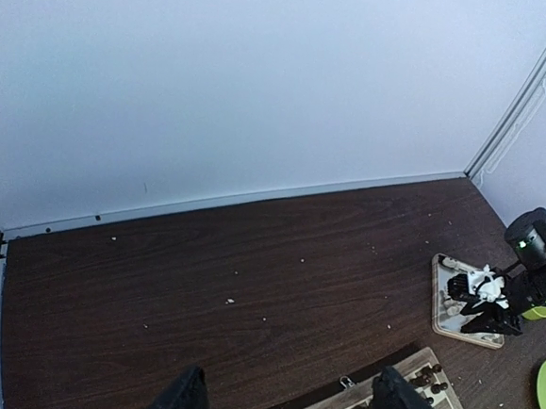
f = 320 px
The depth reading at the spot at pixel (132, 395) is 32.3 centimetres.
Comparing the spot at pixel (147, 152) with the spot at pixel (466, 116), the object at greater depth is the spot at pixel (466, 116).
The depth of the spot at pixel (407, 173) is 74.3 centimetres.
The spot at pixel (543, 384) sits 39.1 centimetres from the camera.
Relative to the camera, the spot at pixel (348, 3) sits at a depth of 37.2 centimetres.
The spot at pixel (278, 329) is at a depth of 42.5 centimetres.
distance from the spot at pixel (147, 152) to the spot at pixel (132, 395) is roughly 34.2 centimetres
